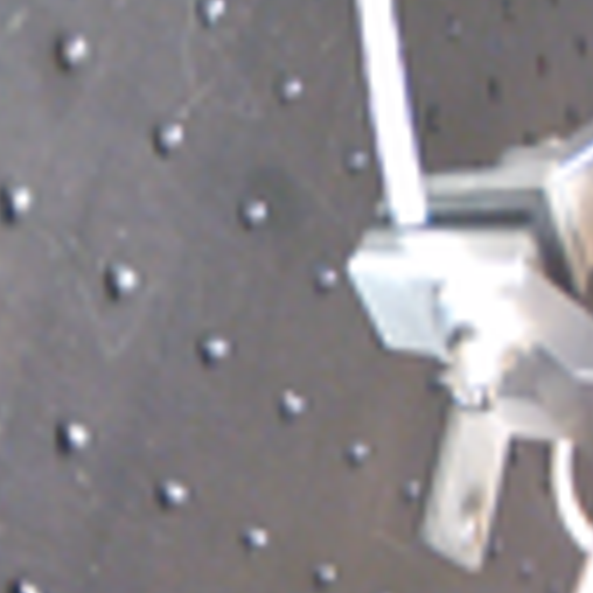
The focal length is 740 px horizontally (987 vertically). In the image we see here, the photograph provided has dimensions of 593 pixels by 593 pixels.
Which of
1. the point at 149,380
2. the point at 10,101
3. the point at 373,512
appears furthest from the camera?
the point at 373,512

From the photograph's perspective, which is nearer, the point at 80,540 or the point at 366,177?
the point at 80,540

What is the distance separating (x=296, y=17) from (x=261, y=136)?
0.082 feet

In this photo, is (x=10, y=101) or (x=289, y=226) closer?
(x=10, y=101)

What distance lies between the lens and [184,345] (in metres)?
0.150

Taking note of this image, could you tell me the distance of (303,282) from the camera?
17.1 centimetres

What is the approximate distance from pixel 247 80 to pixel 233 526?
73 millimetres

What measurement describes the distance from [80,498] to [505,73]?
16.7 cm

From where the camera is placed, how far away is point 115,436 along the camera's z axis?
139 millimetres

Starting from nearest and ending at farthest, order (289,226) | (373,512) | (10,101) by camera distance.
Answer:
(10,101)
(289,226)
(373,512)

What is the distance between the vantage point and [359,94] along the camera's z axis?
7.23 inches

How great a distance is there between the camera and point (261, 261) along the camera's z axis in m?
0.163

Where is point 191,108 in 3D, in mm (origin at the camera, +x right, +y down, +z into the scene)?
(-22, -29, 150)

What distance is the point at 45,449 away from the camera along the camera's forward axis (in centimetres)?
13.0

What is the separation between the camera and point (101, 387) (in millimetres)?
137

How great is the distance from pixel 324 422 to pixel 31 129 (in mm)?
86

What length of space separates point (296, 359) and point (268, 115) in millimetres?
42

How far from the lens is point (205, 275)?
0.153m

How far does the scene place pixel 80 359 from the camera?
13.4 centimetres

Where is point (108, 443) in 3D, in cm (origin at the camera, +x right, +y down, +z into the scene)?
(-3.6, 2.1, 13.8)

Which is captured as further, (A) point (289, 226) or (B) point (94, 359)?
(A) point (289, 226)

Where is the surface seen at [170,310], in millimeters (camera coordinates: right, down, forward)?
(-25, 2, 147)
